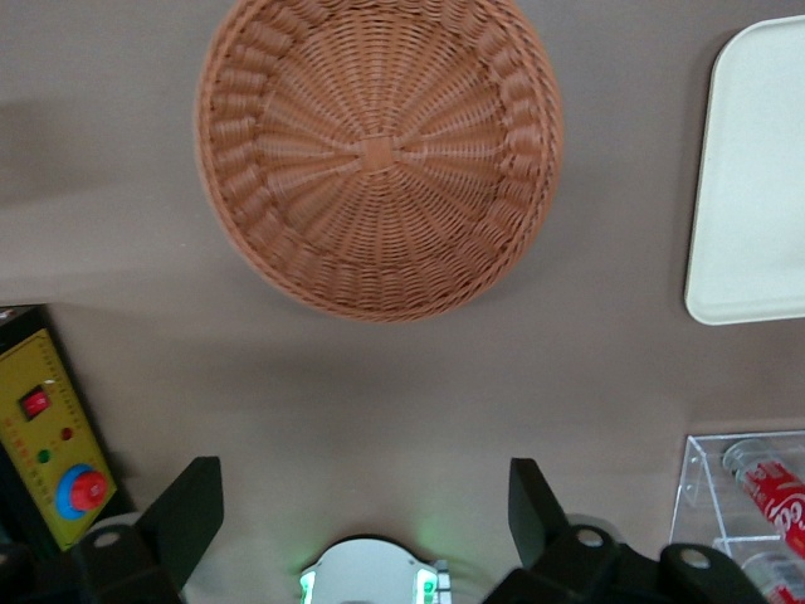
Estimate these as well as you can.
how much further forward from fingertips to the basket near (379, 151) Answer: Roughly 0.30 m.
In image space from the wrist cam, does the gripper go up or down toward the basket near (379, 151)? Answer: Go up.
